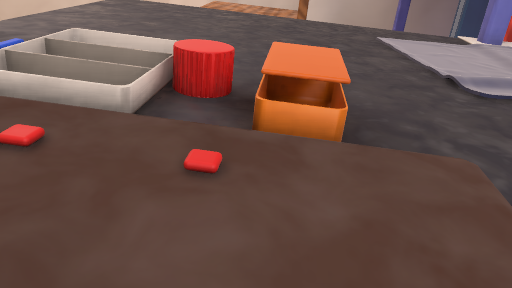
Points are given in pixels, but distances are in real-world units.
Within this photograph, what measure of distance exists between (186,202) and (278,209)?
4.2cm

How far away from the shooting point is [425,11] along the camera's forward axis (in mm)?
1926

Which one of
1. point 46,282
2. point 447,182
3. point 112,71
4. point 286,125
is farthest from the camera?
point 112,71

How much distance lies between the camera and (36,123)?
0.248 metres

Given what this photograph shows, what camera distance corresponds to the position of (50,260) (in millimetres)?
146

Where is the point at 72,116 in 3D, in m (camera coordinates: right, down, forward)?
(-0.116, -0.017, 0.263)

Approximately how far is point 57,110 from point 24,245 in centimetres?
13.9

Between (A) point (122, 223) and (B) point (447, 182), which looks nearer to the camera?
(A) point (122, 223)

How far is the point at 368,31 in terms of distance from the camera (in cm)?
95.3

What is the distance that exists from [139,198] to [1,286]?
0.065 meters

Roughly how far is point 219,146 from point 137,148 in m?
0.046

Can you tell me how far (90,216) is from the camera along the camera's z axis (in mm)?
171

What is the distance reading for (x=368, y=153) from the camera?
0.257m

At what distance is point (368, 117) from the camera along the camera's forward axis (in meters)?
0.405

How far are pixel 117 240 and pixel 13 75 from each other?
0.792ft

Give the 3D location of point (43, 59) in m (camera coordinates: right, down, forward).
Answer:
(-0.201, -0.080, 0.394)

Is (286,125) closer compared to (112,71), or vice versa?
(286,125)

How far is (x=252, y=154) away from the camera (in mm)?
240

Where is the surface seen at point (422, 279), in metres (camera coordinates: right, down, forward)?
(0.062, 0.051, 0.156)

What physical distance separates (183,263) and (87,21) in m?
0.672

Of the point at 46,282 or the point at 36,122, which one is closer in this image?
the point at 46,282

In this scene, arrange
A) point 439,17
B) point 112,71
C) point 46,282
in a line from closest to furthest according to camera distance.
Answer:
point 46,282, point 112,71, point 439,17

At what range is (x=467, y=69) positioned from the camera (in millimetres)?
650
